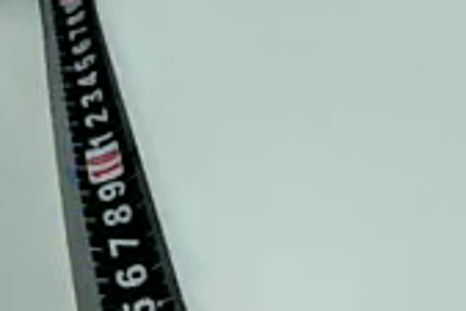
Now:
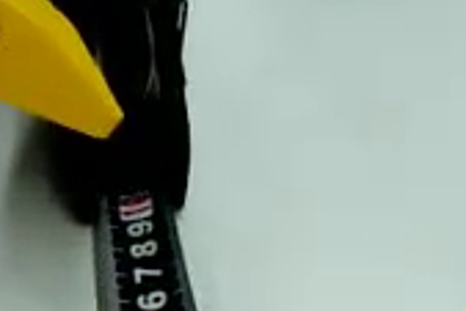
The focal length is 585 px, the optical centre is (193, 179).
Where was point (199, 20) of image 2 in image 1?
out of view
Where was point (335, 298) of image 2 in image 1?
out of view
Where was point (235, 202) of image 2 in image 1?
out of view
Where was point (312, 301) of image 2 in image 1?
out of view
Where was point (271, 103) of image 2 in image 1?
out of view
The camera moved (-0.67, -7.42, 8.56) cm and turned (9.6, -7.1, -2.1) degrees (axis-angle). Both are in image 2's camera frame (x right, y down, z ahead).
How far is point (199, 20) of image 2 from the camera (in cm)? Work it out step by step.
In image 1: out of view, so can't triangulate
Depth by eye ≈ 32.7 cm
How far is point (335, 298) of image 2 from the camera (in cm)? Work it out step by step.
In image 1: out of view, so can't triangulate
Depth by eye ≈ 17.2 cm
